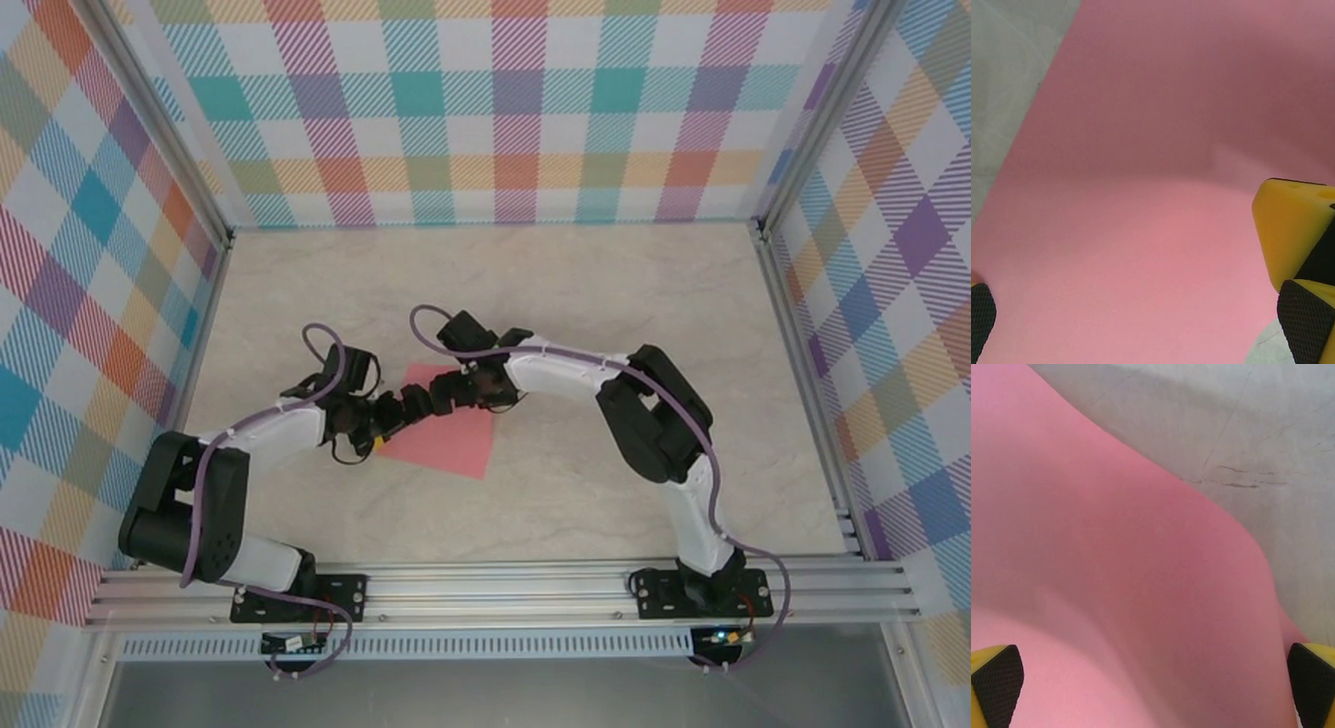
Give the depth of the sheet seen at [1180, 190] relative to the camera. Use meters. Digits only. 0.127
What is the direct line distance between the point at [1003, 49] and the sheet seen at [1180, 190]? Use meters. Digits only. 0.082
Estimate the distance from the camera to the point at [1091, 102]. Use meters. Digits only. 0.094
